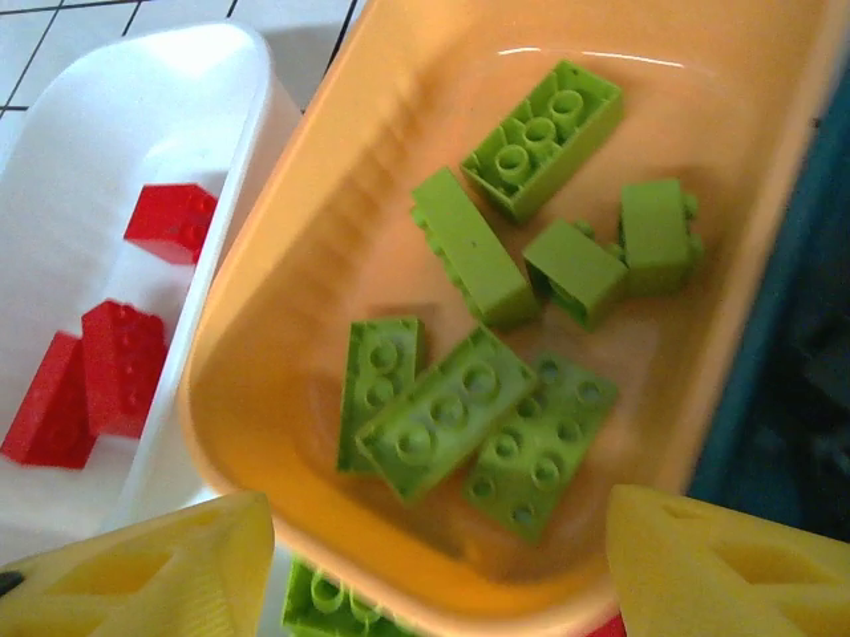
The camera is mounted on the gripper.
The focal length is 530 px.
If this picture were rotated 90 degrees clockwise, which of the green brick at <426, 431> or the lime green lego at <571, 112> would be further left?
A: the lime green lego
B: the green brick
B
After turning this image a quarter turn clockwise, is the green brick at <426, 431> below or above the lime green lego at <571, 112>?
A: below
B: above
B
